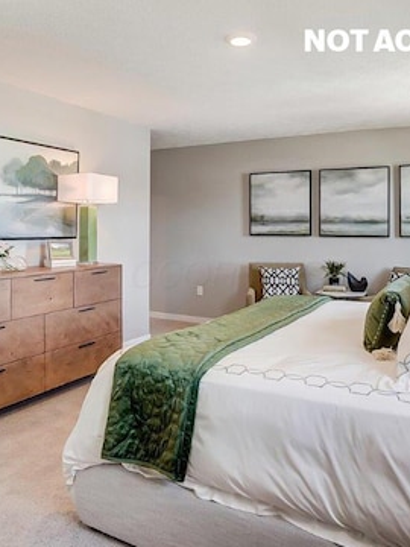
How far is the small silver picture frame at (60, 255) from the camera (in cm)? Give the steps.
Edges: (43, 258), (76, 258)
Physical span ≈ 26.8 cm
Apparent span = 76 − 43 = 33 px
Focal length ≈ 470 px
Depth = focal length × physical span ÷ apparent span = 470 × 26.8 ÷ 33 = 381.7 cm
